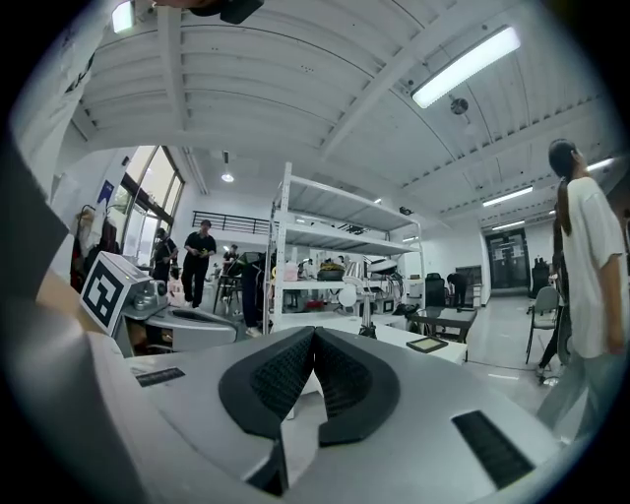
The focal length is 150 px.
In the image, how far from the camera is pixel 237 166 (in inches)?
187.69

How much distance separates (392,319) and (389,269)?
1.768 ft

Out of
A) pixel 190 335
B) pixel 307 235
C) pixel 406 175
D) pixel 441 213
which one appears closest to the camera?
pixel 190 335

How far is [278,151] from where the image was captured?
6.095 ft

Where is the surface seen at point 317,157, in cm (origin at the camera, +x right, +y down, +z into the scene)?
(3.4, -139.5, 196.7)

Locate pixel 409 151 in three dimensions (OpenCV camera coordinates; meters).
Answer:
(1.399, -1.503, 1.747)

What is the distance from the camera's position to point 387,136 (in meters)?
1.578

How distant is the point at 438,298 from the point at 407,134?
3.058 m

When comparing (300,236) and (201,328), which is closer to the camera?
(201,328)

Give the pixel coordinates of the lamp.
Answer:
(347, 295)

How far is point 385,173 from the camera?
7.703 feet

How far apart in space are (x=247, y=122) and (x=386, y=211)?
2.023 m

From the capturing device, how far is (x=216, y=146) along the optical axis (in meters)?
1.566

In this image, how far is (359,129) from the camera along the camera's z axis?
5.064ft

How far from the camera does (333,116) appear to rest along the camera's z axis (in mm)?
1392

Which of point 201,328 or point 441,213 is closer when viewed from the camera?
point 201,328

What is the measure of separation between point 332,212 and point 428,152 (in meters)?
1.834

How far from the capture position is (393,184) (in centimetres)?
260.5
